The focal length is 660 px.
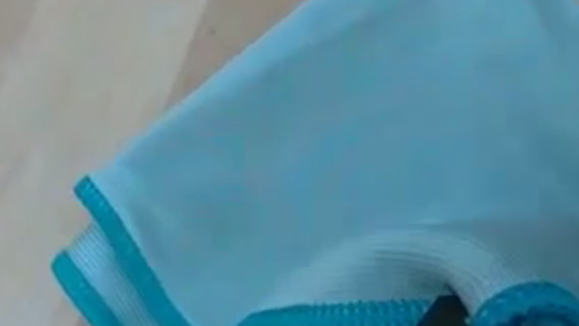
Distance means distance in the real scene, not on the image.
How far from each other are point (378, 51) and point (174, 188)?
0.081 m

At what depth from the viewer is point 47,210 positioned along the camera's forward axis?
0.718 feet

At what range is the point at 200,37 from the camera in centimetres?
23.2

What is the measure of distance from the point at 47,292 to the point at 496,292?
0.161 metres

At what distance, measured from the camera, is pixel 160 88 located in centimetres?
22.8

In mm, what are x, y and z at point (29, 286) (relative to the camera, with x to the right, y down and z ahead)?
(-77, 38, 215)

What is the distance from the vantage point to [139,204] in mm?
214

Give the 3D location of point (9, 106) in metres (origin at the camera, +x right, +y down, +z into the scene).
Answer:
(-0.084, -0.016, 0.223)

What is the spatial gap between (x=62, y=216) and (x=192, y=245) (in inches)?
1.61

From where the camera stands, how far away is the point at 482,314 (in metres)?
0.089

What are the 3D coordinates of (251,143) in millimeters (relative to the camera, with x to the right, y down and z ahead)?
(-11, -6, 221)

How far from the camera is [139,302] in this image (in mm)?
207

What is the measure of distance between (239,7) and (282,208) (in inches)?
2.79

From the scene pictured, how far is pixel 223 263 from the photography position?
21.4 centimetres

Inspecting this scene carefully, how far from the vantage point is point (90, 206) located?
21.3 cm

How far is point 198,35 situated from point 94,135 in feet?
0.153

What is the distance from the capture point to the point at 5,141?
22.1 cm

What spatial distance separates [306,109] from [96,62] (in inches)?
2.67
